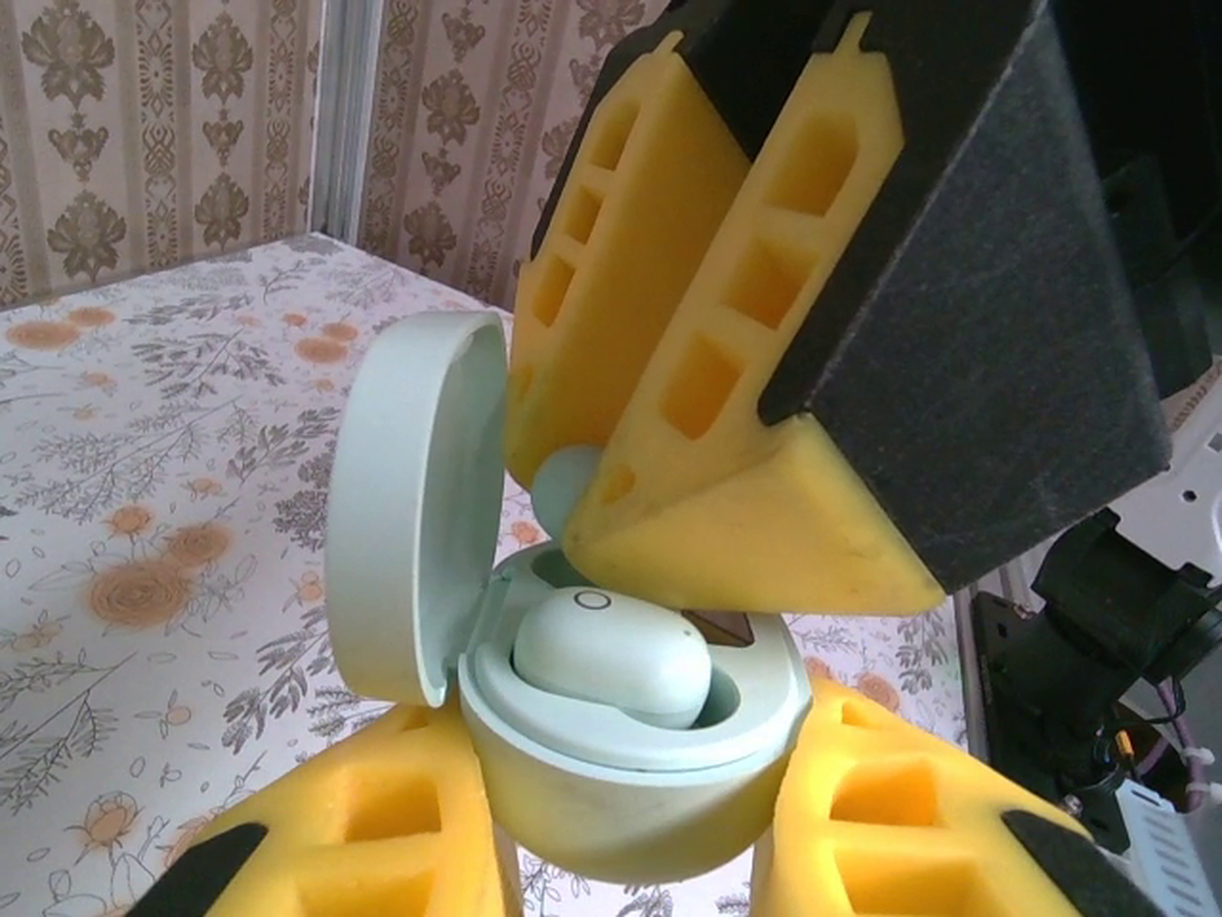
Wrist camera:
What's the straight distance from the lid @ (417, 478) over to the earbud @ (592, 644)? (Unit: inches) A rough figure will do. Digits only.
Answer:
1
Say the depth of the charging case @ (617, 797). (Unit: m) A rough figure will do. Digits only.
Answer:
0.07
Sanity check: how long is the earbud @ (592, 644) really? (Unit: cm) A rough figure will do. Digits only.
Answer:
2
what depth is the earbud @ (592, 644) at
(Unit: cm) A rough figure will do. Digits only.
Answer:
8
